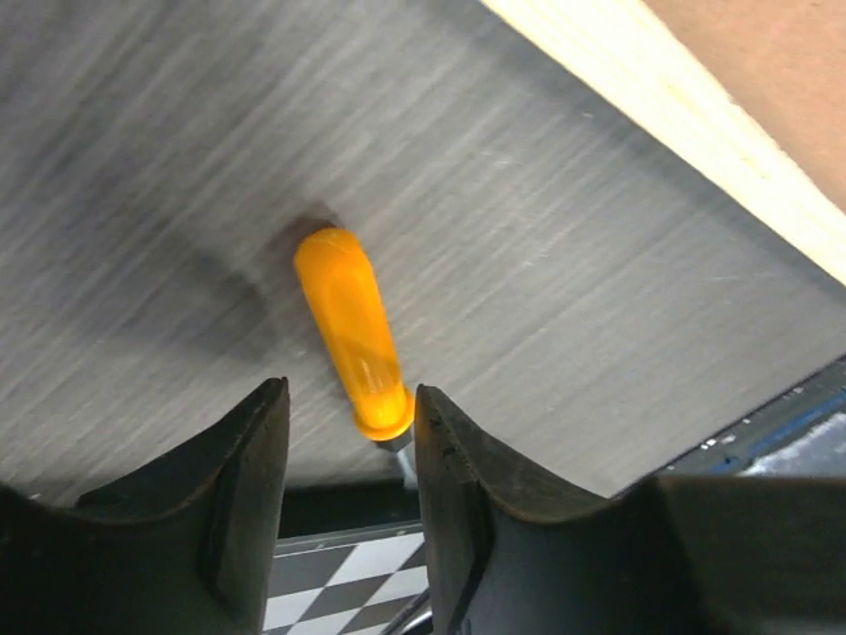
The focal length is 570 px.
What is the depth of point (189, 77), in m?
0.096
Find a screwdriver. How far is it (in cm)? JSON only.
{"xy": [329, 261], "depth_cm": 12.4}
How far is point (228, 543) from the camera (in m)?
0.083
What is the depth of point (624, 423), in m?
0.281
